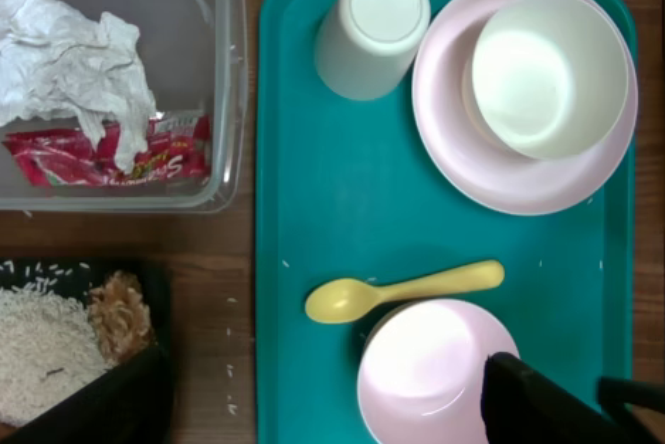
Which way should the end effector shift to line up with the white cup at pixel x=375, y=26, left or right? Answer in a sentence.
The white cup at pixel x=375, y=26 is positioned to the gripper's right.
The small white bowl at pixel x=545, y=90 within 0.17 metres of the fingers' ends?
No.
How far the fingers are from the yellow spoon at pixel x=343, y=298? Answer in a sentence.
Right now, the yellow spoon at pixel x=343, y=298 is 0.258 metres from the gripper tips.
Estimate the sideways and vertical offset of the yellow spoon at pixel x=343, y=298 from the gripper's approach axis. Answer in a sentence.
The sideways and vertical offset from the gripper's axis to the yellow spoon at pixel x=343, y=298 is 0.010 metres right and 0.145 metres down.
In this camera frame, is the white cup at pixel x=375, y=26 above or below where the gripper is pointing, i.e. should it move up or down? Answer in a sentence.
To be aimed dead at the white cup at pixel x=375, y=26, I should move in my camera view up.
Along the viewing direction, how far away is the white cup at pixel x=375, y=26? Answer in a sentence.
Seen from the camera, the white cup at pixel x=375, y=26 lies at a depth of 0.275 metres.
